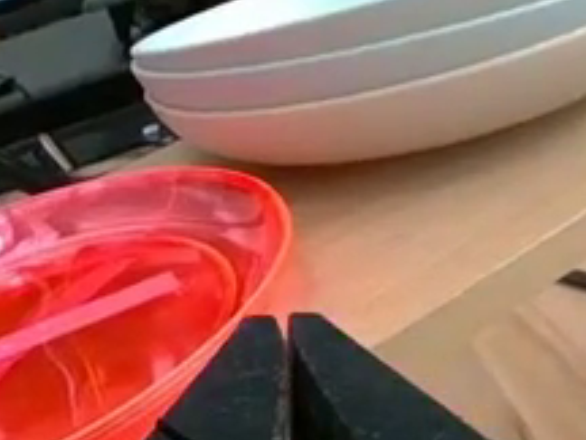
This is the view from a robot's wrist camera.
Operator: What is the depth value of the spot at pixel (17, 357) (inches)?
Robot: around 9.0 in
Operator: whether the spot at pixel (446, 229) is farther from the viewer than the spot at pixel (242, 416)
(Y/N)
Robot: Y
Operator: I'd like the distance from the camera to the spot at pixel (386, 202). I need it in inches.
Robot: around 9.7 in
Operator: Measure how much further back the spot at pixel (573, 120) is relative to the spot at pixel (364, 66). I need it in inches.
Robot: around 1.5 in
Operator: Let me know whether the spot at pixel (71, 305) is farther from the camera than 20 in. (Y/N)
Robot: N
Operator: How much is the distance from the spot at pixel (242, 416) to the spot at pixel (446, 229) (inches)?
Robot: around 6.1 in
Operator: In the actual world, the spot at pixel (386, 202) is how far from the spot at pixel (17, 357) (inches)?
Robot: around 4.3 in
